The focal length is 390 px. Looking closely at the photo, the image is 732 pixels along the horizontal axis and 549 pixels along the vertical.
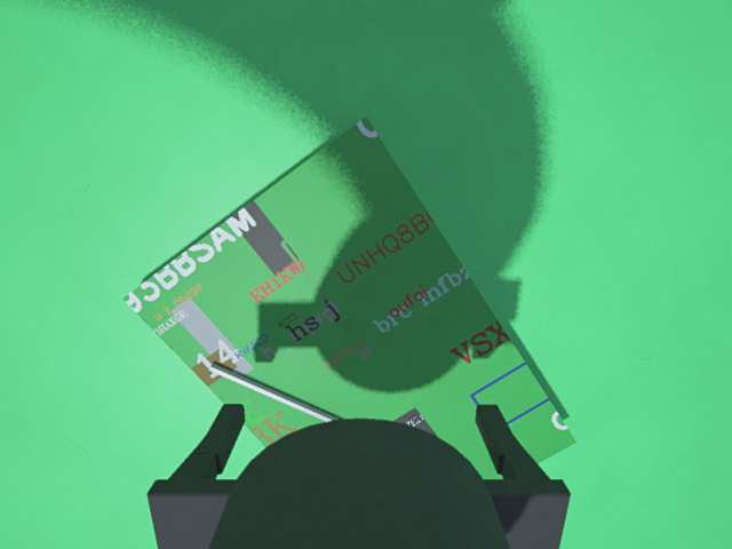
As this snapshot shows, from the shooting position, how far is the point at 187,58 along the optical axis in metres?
0.164

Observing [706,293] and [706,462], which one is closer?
[706,293]

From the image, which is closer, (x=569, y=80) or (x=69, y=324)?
(x=569, y=80)

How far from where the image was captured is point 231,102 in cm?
17.0

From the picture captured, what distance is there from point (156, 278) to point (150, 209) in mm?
33

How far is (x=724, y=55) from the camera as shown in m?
0.171

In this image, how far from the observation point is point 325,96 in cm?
17.0

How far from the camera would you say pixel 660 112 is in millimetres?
177

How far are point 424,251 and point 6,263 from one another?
0.201 metres

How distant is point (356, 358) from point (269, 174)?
0.097 metres

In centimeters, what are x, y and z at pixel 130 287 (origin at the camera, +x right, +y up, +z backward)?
(-11.7, -0.7, -19.2)

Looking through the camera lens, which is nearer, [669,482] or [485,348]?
[485,348]

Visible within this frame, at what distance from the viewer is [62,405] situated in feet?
0.688

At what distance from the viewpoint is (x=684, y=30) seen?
168 millimetres

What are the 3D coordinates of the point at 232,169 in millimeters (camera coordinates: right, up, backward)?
(-61, 48, -178)

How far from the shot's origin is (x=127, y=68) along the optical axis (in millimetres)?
164

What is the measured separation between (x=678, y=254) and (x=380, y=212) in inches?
6.18

